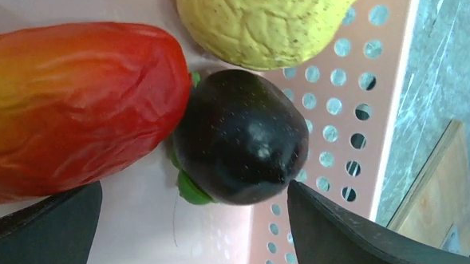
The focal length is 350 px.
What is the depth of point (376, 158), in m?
0.167
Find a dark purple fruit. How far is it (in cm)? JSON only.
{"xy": [241, 136], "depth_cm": 14.3}
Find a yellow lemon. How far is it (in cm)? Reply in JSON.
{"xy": [269, 1], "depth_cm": 11.6}
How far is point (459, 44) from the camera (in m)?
0.387
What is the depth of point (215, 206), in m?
0.219
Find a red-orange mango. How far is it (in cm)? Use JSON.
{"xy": [21, 104], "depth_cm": 9.7}
